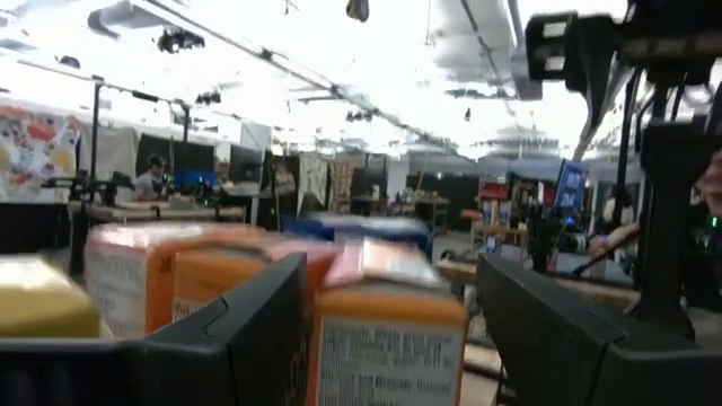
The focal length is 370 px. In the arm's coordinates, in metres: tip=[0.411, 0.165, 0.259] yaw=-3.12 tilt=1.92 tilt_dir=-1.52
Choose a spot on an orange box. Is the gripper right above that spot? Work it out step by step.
Orange box: pixel (389, 316)
Going straight down, the gripper lands at: (396, 274)
Offset right in the picture ≈ -0.002 m
Offset up in the picture ≈ -0.014 m
Picture right, in the arm's axes = (cos(yaw), sin(yaw)) = (cos(-3.12), sin(-3.12)) = (-1.000, -0.022)
Picture up, in the arm's axes = (-sin(yaw), cos(yaw)) = (0.022, -1.000)
Move = offset right × picture right + offset up × picture up = -0.002 × (-1.000, -0.022) + (-0.014) × (0.022, -1.000) = (0.002, 0.014) m
New position = tip + move = (0.411, 0.165) + (0.002, 0.014) = (0.413, 0.179) m
Length of the move = √(0.002² + 0.014²) = 0.014 m
Lined up (within 0.02 m)? 0.014 < 0.02, so yes
